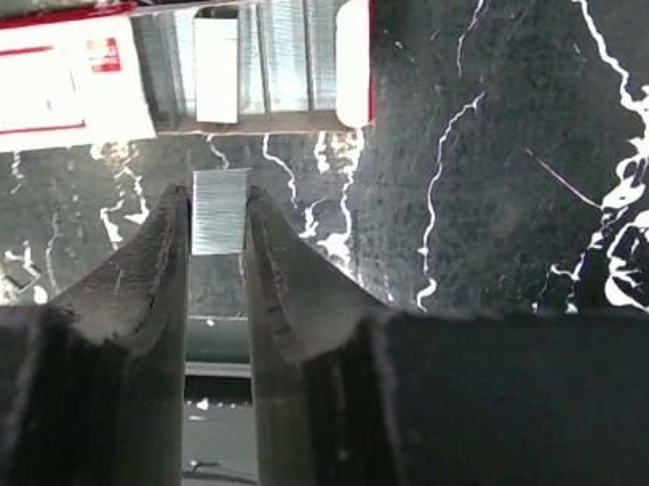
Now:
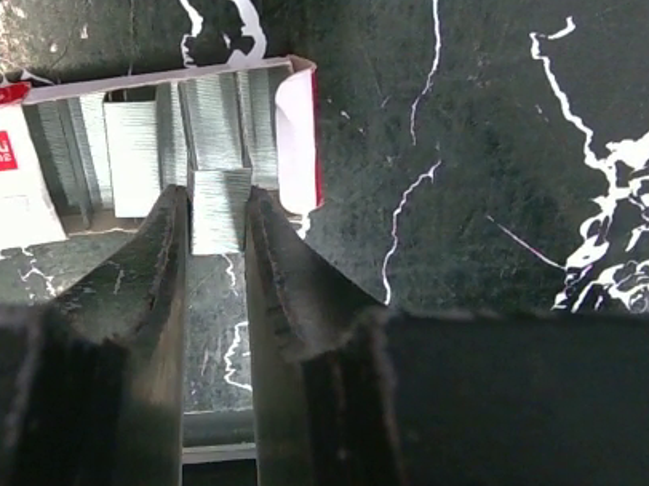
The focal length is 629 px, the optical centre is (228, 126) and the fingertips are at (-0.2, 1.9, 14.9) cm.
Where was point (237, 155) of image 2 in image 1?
[302, 75]
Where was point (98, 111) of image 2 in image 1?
[189, 26]
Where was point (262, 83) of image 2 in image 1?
[327, 12]
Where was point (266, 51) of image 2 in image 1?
out of view
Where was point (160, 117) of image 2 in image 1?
[240, 37]
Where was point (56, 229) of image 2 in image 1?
[149, 126]
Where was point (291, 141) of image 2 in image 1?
[348, 67]
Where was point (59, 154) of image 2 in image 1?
[155, 65]
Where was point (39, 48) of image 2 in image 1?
out of view
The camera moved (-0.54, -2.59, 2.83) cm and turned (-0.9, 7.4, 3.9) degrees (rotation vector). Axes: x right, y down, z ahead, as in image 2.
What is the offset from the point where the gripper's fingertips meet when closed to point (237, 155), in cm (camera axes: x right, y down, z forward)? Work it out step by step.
In image 1: (302, 75)
Lens distortion: small
Without the rotation = (302, 75) rotated by (0.9, -7.4, -3.9) degrees = (217, 63)
Parallax in y = 63 - 155 = -92 px
Pixels from centre = 63 - 126 = -63 px
Depth = (focal length * move down - pixels from centre * move ahead) / parallax = (629 * (-2.59) - (-63) * 2.83) / (-92) = (-1629.11 - (-178.29)) / (-92) = -1450.82 / (-92) = 15.8 cm
Right of the camera = (x - centre x) * depth / focal length = (237 - 228) * 15.8 / 629 = 0.2 cm
Down from the camera = (y - centre y) * depth / focal length = (155 - 126) * 15.8 / 629 = 0.7 cm
From the fingertips = (right, down, depth) - fingertips = (0.2, 0.7, 15.8) - (-0.2, 1.9, 14.9) = (0.4, -1.2, 0.9) cm
Between the fingers? no
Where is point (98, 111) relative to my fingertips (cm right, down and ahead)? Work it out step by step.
In image 1: (189, 26)
Lens distortion: small
Without the rotation = (189, 26) rotated by (0.9, -7.4, -3.9) degrees = (99, 20)
Parallax in y = 20 - 111 = -91 px
Pixels from centre = 20 - 126 = -106 px
Depth = (focal length * move down - pixels from centre * move ahead) / parallax = (629 * (-2.59) - (-106) * 2.83) / (-91) = (-1629.11 - (-299.98)) / (-91) = -1329.13 / (-91) = 14.6 cm
Right of the camera = (x - centre x) * depth / focal length = (98 - 228) * 14.6 / 629 = -3.0 cm
Down from the camera = (y - centre y) * depth / focal length = (111 - 126) * 14.6 / 629 = -0.3 cm
From the fingertips = (right, down, depth) - fingertips = (-3.0, -0.3, 14.6) - (-0.2, 1.9, 14.9) = (-2.8, -2.2, -0.3) cm
Between the fingers? no
